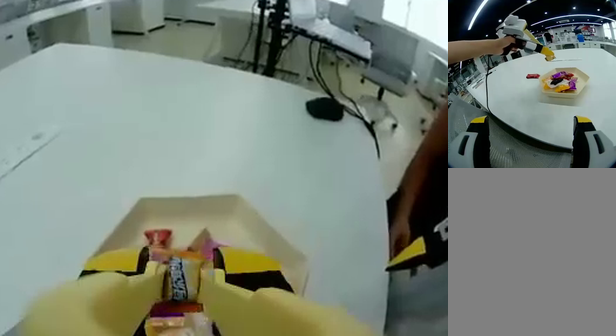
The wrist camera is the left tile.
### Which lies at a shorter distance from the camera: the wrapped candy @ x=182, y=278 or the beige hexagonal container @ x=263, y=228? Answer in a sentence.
It's the wrapped candy.

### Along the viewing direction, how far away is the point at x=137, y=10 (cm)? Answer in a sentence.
It's about 313.8 cm away.

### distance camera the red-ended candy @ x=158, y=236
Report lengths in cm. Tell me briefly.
Roughly 24.6 cm from the viewpoint.

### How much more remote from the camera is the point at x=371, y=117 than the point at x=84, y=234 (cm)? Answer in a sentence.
Depth difference is 187.4 cm.

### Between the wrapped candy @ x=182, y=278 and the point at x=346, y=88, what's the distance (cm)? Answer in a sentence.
The distance is about 302.3 cm.

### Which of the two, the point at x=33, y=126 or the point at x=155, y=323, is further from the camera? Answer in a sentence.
The point at x=33, y=126 is the more distant one.

